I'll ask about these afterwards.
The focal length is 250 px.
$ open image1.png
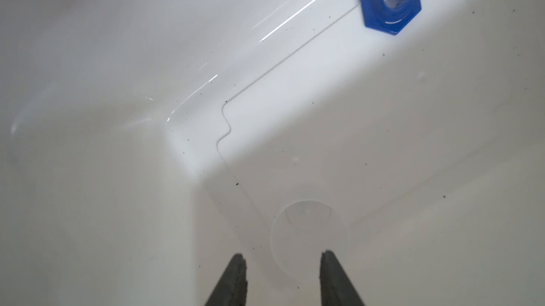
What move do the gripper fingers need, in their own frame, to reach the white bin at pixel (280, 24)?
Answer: Right: 1 millimeter / up: 68 millimeters / forward: 135 millimeters
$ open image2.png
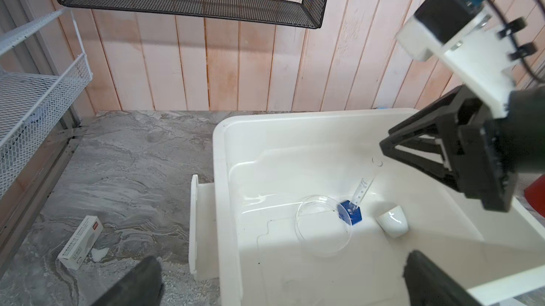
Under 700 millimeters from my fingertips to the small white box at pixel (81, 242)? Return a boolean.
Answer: True
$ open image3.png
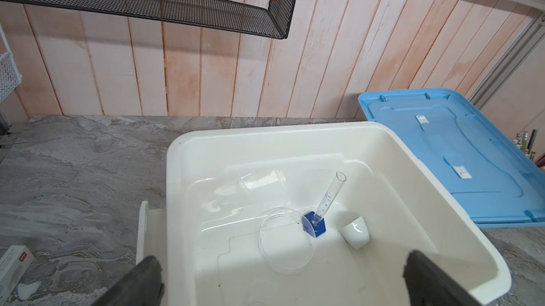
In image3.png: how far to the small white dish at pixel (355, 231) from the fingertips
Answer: 356 millimeters
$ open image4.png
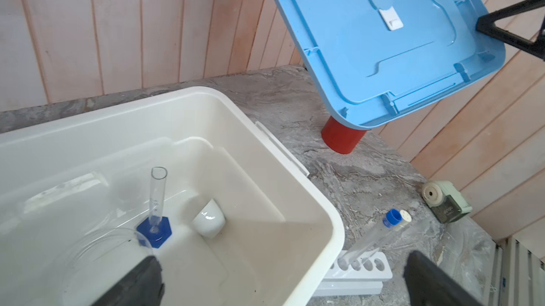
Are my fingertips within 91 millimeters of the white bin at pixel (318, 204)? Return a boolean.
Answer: False
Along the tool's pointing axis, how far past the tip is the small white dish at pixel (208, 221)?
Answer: 191 millimeters
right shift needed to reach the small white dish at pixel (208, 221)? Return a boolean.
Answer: False
